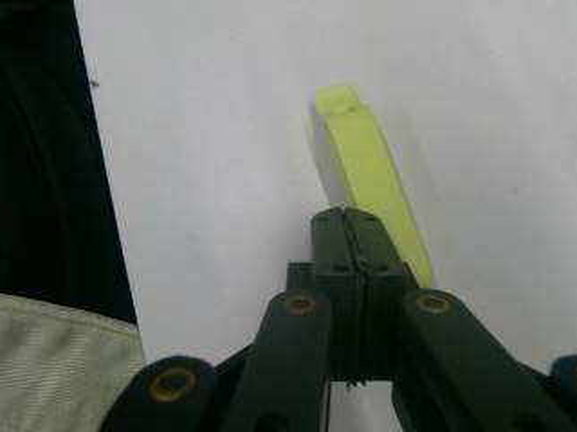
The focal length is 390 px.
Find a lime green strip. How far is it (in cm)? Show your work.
Pixel: (354, 137)
Endpoints: (349, 197), (397, 180)
Apparent size = √((397 - 349)² + (197 - 180)²) = 51 px
Real size ≈ 1.4 cm
Depth = focal length × real size / apparent size = 390 × 1.4 / 51 = 10.7 cm
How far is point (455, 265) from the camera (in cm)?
10.9
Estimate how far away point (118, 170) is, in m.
0.12
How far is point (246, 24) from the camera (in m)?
0.13
